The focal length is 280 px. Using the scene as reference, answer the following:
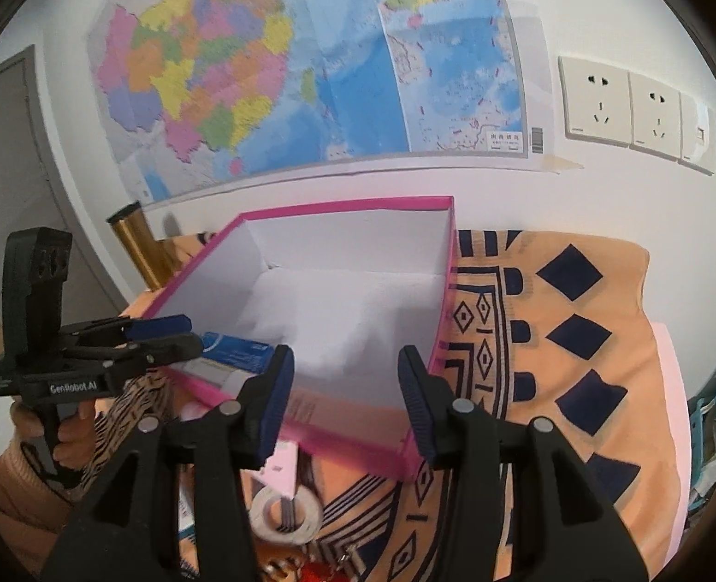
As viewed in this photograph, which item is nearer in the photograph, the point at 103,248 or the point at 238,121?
the point at 238,121

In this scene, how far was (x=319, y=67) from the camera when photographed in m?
0.249

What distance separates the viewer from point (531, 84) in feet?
0.594

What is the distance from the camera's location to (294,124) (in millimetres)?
312

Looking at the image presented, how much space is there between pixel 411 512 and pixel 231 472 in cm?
17.6

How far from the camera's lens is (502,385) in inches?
8.74

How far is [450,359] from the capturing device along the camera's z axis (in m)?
0.258

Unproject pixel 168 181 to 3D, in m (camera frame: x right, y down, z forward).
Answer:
(-0.408, -0.236, 0.480)

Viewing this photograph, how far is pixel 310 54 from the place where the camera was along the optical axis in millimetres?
239

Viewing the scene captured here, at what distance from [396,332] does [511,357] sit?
0.122 metres

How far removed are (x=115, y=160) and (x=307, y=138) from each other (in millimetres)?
673

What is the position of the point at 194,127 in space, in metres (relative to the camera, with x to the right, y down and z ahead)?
(-0.276, -0.277, 0.364)

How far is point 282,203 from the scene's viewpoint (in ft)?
1.340

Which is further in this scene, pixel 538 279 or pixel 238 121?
pixel 238 121

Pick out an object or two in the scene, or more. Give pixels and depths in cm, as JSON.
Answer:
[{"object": "coloured map", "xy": [310, 84], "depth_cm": 26.7}, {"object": "orange cloth", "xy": [563, 361], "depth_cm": 21.6}]

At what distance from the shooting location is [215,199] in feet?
1.509

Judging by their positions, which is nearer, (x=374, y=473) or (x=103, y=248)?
(x=374, y=473)

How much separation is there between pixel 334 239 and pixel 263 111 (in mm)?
205
